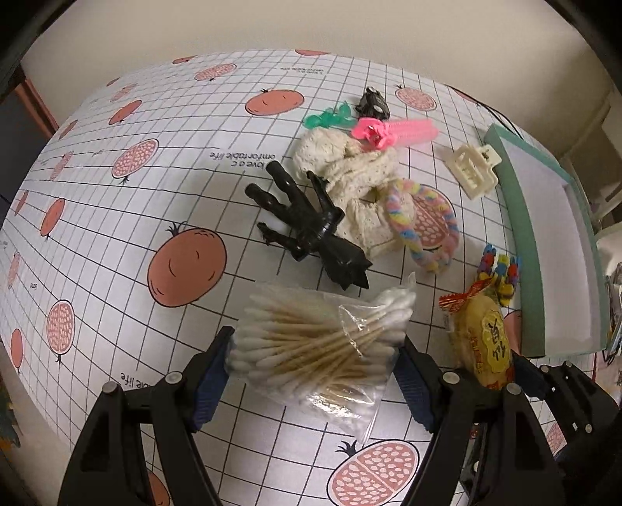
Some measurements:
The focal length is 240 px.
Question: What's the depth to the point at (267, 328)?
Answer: 9.3 cm

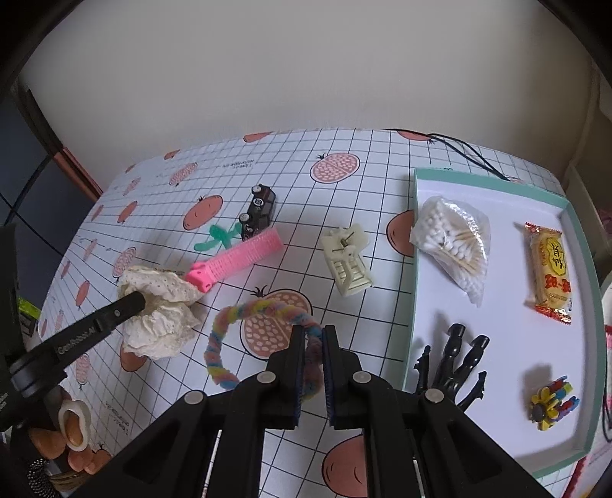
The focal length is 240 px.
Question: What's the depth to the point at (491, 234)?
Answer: 18.8 cm

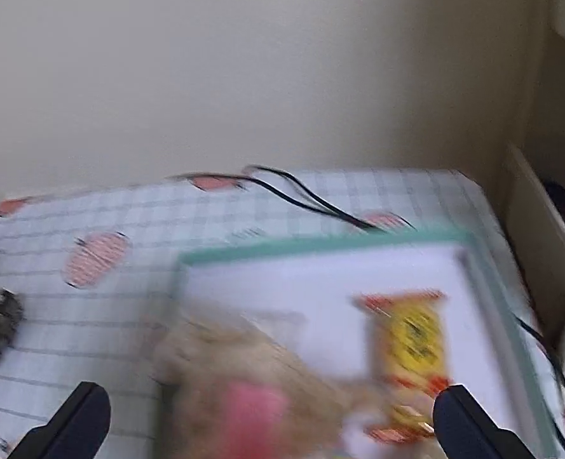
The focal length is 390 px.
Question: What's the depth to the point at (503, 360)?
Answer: 22.0 cm

